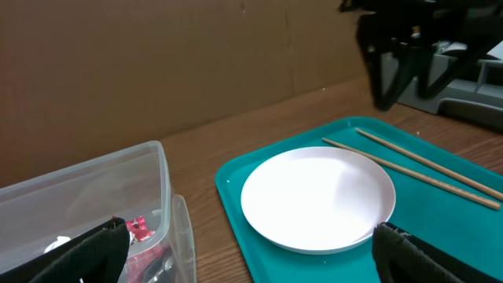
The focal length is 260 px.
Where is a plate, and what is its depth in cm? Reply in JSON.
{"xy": [318, 197], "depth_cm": 33.0}
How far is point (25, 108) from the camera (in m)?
0.491
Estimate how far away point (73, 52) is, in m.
0.476
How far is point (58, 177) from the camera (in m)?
0.316
